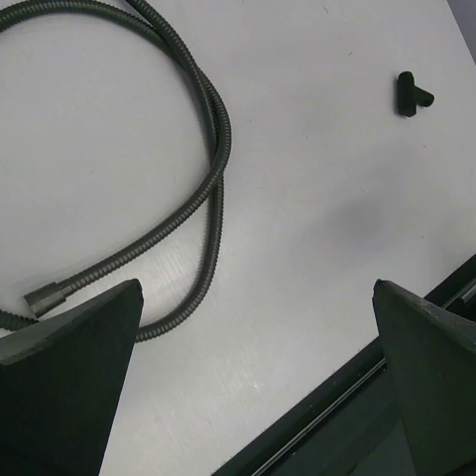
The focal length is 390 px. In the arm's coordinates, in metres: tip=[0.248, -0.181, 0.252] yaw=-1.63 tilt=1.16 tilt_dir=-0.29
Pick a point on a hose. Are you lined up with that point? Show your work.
Hose: pixel (156, 30)
Going straight down, the gripper lands at: (139, 311)
Error right in the image ≈ -0.006 m, ignoring height (the point only appears right of the landing spot because of the viewpoint)
Error up in the image ≈ 0.289 m
Image right, in the arm's axes = (cos(yaw), sin(yaw)) = (cos(-1.63), sin(-1.63)) = (-0.059, -0.998)
Image up, in the arm's axes = (-sin(yaw), cos(yaw)) = (0.998, -0.059)
Move = error right × image right + error up × image up = -0.006 × (-0.059, -0.998) + 0.289 × (0.998, -0.059) = (0.289, -0.011) m
Target = tip + move = (0.248, -0.181) + (0.289, -0.011) = (0.537, -0.192) m
Length of the move = √(0.289² + (-0.011)²) = 0.289 m
Lined up (within 0.02 m)? 0.289 ≥ 0.02, so no
